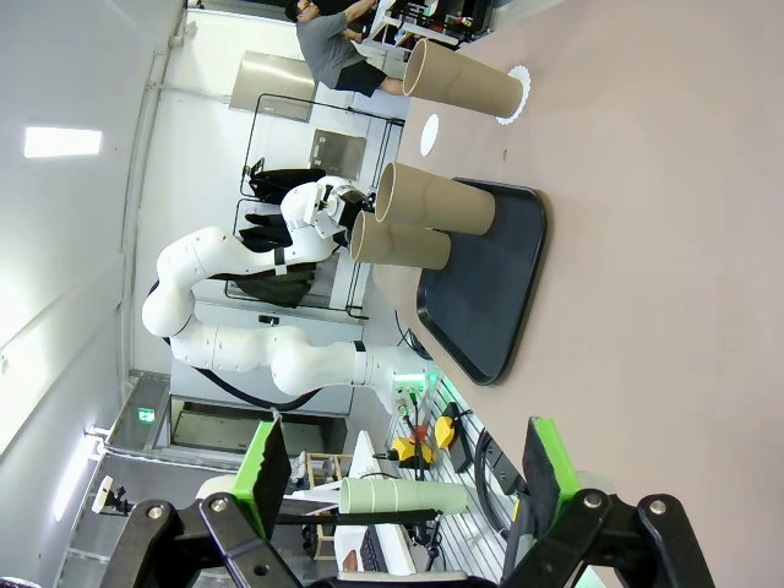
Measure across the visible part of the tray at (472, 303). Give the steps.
Physical span ≈ 26.5 cm
Opposite edges: (452, 357), (509, 186)
Span in the image = √((509 - 452)² + (357 - 186)²) = 180 px
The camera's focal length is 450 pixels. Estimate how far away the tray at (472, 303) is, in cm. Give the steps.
Depth = focal length · physical span / span in the image = 450 · 26.5 / 180 = 66.2 cm
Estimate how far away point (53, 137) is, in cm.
192.0
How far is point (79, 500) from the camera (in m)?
2.59
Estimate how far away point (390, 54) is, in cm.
390.6
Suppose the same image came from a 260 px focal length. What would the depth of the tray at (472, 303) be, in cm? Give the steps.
Depth = focal length · physical span / span in the image = 260 · 26.5 / 180 = 38.3 cm
